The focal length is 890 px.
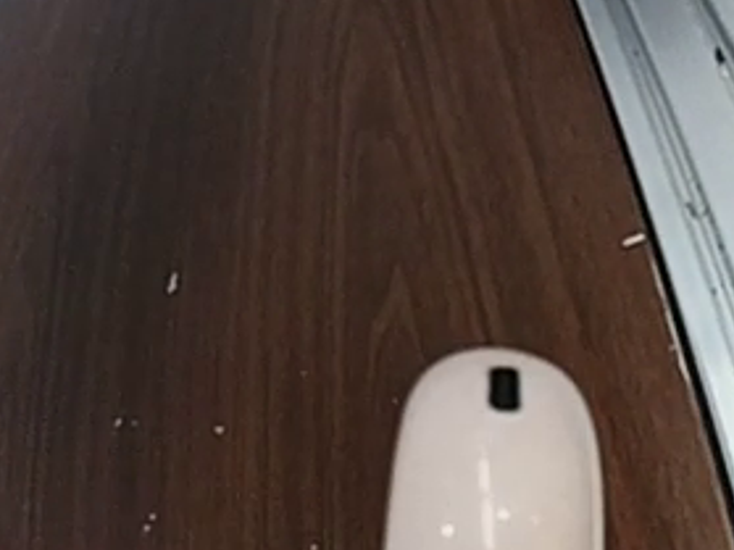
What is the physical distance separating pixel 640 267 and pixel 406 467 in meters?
0.20

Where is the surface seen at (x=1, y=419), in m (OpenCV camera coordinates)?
(-0.159, 0.065, 0.362)

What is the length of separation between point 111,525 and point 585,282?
18.5cm

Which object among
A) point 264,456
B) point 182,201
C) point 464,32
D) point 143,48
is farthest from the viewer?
point 143,48

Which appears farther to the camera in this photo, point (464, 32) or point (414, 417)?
point (464, 32)

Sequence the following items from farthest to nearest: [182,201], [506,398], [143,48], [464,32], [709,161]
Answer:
[143,48]
[182,201]
[464,32]
[709,161]
[506,398]

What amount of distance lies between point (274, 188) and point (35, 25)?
1.053 feet

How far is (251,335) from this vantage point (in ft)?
1.04

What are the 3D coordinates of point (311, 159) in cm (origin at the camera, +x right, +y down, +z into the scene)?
(-2.2, -4.6, 35.5)

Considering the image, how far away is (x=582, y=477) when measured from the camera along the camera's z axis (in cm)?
7.6

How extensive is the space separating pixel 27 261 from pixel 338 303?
18.9 centimetres

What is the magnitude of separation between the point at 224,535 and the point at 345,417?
0.183ft

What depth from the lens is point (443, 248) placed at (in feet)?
0.98

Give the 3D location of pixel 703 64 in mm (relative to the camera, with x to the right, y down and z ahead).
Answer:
(117, -73, 287)

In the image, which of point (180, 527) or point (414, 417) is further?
point (180, 527)

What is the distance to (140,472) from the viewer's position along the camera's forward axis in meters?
0.31

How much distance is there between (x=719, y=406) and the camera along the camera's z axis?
0.736ft

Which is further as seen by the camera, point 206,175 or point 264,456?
point 206,175

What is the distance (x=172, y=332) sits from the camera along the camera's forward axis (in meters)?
0.34

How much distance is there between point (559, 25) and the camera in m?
0.33

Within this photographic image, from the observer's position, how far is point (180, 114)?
0.42 metres

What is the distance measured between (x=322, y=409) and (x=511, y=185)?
0.325 ft

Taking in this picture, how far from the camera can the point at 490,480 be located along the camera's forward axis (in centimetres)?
7.4
